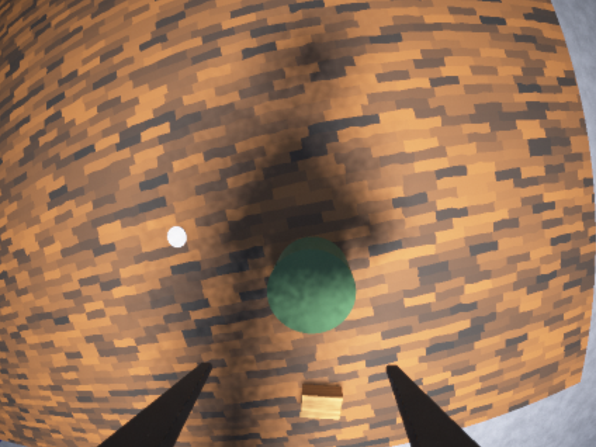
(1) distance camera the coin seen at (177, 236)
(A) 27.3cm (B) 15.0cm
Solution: (A)
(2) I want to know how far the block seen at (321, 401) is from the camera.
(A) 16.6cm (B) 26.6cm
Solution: (B)
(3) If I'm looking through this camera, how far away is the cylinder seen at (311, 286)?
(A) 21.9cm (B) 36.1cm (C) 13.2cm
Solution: (A)
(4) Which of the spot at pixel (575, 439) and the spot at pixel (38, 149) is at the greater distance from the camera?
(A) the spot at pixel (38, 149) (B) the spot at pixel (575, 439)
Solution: (B)
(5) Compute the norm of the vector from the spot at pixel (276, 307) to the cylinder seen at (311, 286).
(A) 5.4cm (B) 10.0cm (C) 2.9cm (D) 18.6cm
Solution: (C)
